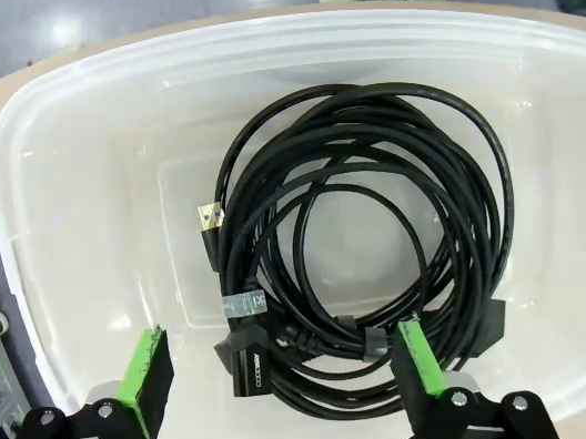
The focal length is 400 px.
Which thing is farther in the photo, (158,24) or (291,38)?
(158,24)

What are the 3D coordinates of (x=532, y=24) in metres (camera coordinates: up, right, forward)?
(0.082, 0.101, 0.134)

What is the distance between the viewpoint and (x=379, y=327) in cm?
24.6

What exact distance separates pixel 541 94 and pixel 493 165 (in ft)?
0.200

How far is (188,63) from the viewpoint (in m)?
0.145

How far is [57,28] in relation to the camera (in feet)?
3.296

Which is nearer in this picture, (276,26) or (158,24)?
(276,26)

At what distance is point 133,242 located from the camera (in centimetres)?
25.1

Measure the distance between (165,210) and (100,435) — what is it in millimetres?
181

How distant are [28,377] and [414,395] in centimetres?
167.5

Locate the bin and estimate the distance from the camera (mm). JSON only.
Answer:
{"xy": [74, 94], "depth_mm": 138}

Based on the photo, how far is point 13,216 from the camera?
0.461 ft

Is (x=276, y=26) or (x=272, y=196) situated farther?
(x=272, y=196)

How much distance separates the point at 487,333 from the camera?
8.77 inches

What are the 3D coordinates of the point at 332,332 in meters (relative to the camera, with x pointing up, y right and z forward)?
(-0.065, 0.023, 0.225)

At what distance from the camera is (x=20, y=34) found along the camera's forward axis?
999 mm

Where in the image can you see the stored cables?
(473, 227)

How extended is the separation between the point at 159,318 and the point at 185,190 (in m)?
0.091

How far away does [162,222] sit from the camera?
0.250 meters
